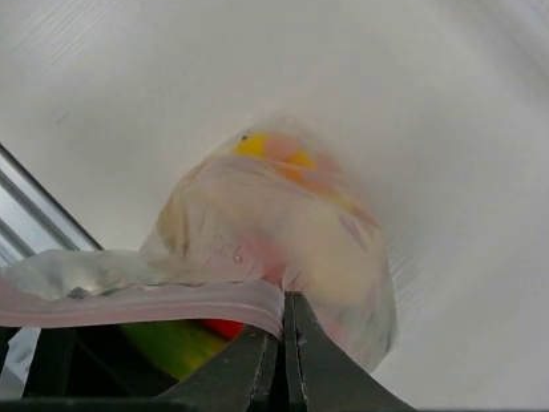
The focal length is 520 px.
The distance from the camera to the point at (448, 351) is 447 millimeters.
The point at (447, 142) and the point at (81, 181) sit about 310 millimeters from each other.
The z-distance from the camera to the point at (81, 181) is 445 millimeters.
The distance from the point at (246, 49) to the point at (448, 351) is 311 millimeters.
